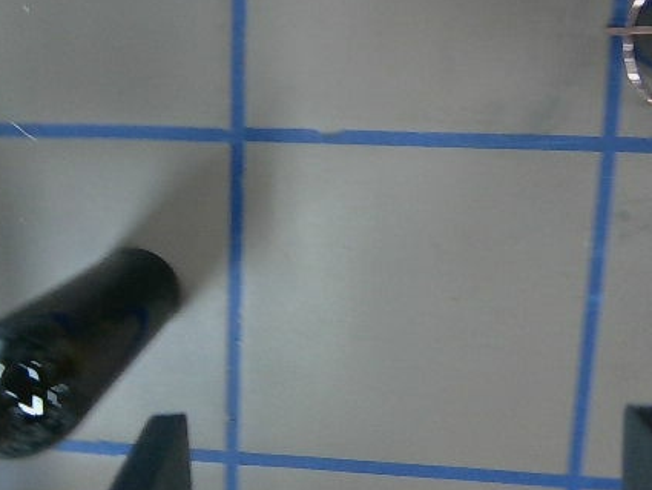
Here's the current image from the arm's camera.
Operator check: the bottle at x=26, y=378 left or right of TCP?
Hmm, left.

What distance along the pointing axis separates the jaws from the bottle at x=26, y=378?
Roughly 17.4 centimeters.

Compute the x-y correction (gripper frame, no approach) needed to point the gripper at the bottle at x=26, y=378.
It's 16.6 centimeters left and 6.5 centimeters down.

